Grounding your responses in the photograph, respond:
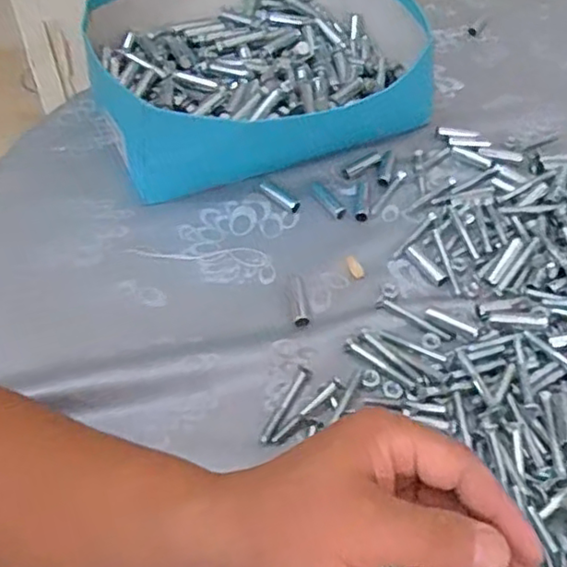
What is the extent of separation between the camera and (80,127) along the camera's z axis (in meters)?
0.590

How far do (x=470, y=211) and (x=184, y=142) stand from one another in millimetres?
237

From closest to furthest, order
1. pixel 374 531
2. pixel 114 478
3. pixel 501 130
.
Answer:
1. pixel 374 531
2. pixel 114 478
3. pixel 501 130

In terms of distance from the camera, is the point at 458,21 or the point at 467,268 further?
the point at 458,21

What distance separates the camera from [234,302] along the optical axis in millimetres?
473

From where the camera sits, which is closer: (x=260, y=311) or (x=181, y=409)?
(x=181, y=409)

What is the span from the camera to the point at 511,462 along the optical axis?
386 millimetres

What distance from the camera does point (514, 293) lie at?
468 millimetres

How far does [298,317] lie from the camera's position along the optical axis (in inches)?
18.05

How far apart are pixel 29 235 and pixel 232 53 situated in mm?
247

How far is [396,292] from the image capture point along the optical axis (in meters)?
0.476

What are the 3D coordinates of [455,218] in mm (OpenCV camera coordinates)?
(140, -54, 515)

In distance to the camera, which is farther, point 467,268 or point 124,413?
point 467,268

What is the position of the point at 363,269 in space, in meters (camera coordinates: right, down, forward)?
(0.061, -0.011, 0.489)

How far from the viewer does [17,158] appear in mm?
578

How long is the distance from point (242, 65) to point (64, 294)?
26.0cm

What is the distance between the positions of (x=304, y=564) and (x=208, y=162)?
0.326 meters

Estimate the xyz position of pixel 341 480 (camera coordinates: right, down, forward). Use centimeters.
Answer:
(2.5, 8.2, 28.0)

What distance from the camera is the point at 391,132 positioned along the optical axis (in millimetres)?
583

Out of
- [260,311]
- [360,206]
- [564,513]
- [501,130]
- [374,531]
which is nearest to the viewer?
[374,531]

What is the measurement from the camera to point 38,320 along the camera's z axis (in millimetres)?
465

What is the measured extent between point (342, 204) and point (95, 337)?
0.720ft

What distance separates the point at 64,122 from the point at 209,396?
0.322 meters
